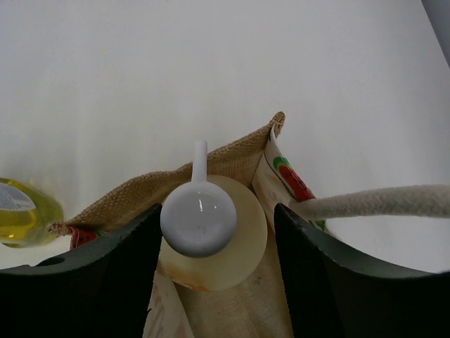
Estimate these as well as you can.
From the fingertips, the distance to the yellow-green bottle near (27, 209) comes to twenty centimetres.
